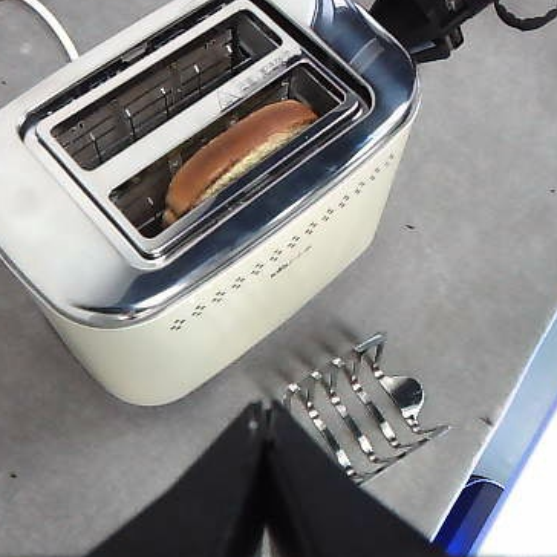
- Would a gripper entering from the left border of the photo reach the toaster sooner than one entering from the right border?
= yes
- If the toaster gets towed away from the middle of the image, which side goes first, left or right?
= left
